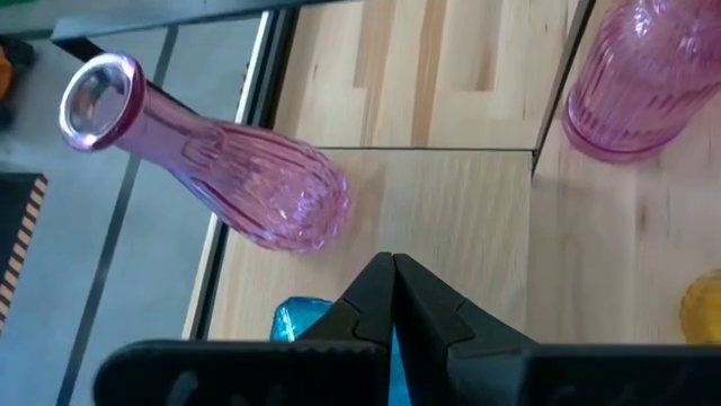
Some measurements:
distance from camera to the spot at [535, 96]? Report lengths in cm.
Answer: 25.8 cm
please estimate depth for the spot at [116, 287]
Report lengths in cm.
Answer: 146.1 cm
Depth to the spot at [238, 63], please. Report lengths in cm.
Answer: 154.5 cm
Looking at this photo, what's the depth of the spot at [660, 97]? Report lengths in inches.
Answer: 6.7 in
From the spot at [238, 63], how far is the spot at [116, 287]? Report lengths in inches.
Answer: 41.1 in
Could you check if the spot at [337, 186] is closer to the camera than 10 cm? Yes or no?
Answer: no
